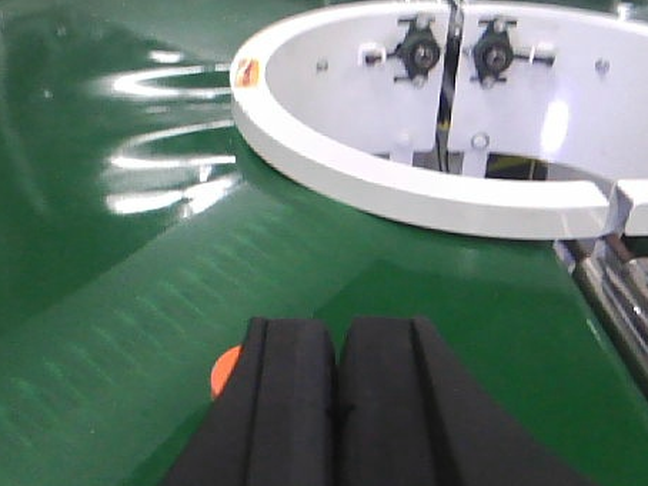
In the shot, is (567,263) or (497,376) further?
(567,263)

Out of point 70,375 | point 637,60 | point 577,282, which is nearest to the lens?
point 70,375

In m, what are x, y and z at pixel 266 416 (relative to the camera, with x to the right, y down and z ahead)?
(-0.008, 0.023, 0.098)

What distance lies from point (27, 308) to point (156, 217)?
0.129 metres

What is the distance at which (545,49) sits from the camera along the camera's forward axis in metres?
0.977

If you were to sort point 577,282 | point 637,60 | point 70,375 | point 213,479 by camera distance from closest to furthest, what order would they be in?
1. point 213,479
2. point 70,375
3. point 577,282
4. point 637,60

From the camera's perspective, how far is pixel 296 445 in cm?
9.2

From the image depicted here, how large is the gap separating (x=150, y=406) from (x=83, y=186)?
0.871 feet

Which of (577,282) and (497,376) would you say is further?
(577,282)

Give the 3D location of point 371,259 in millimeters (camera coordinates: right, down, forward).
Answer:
(37, 13, 546)

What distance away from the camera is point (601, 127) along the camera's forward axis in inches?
38.72

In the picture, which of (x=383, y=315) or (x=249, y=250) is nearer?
(x=383, y=315)

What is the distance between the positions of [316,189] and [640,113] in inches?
21.87

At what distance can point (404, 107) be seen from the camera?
1031 millimetres

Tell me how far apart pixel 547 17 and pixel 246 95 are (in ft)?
1.663

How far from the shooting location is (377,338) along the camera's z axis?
0.382ft

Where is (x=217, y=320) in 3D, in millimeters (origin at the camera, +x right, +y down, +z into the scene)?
(-72, 52, 486)

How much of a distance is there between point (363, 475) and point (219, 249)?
47.2cm

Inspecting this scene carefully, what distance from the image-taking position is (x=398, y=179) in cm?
57.4

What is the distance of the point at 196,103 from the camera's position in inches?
30.16

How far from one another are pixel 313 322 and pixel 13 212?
53.0 centimetres

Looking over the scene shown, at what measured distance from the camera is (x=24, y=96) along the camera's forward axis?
2.509 feet

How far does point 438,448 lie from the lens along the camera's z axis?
0.092 m
